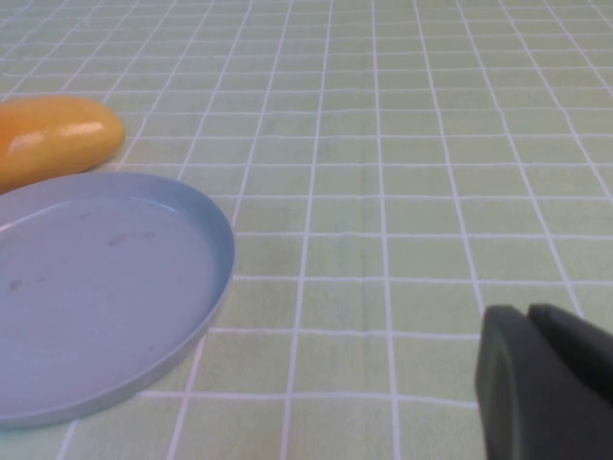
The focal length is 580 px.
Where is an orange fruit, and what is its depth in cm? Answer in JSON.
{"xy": [53, 139], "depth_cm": 40.6}
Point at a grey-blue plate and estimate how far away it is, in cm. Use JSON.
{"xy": [96, 287], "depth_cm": 34.4}
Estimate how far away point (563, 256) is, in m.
0.359
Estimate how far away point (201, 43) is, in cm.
64.9
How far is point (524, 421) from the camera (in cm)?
7.5
